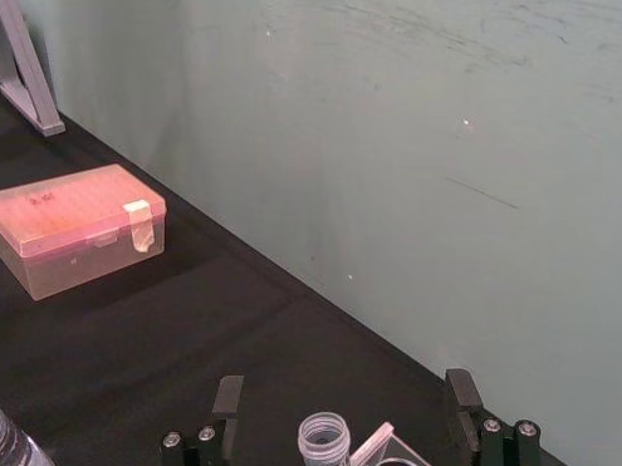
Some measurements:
Depth reading at point (11, 251)?
[A] 36.8 cm
[B] 24.4 cm
Answer: A
Depth reading at point (30, 15)?
[A] 312.2 cm
[B] 142.1 cm
[C] 64.7 cm
[D] 686.0 cm
Answer: B
Depth reading at point (574, 433)?
[A] 10.6 cm
[B] 37.6 cm
[C] 70.8 cm
[D] 19.9 cm
Answer: C
